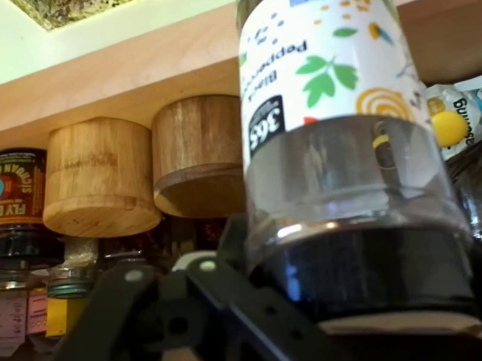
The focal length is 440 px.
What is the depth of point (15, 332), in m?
0.494
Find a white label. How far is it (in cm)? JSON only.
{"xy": [324, 53], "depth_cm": 14.7}
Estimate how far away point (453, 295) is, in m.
0.109
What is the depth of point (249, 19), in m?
0.176
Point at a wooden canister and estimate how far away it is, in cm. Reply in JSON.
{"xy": [99, 186], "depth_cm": 30.9}
